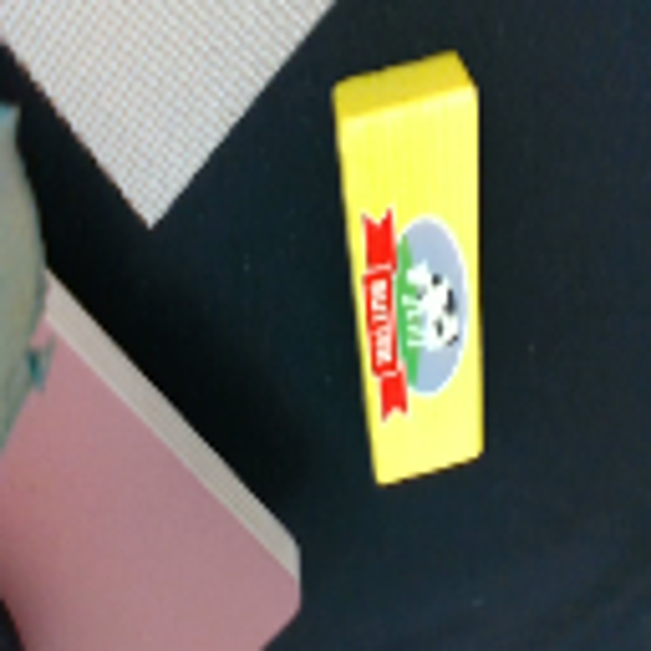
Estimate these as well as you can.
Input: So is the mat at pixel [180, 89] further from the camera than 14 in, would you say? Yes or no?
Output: no
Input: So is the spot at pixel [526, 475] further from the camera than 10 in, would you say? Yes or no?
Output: no
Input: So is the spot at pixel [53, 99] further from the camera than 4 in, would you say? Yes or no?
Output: yes
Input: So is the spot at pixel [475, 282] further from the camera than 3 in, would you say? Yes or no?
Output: yes
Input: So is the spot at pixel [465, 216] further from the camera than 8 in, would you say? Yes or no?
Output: no
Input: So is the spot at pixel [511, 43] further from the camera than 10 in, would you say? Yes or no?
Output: no
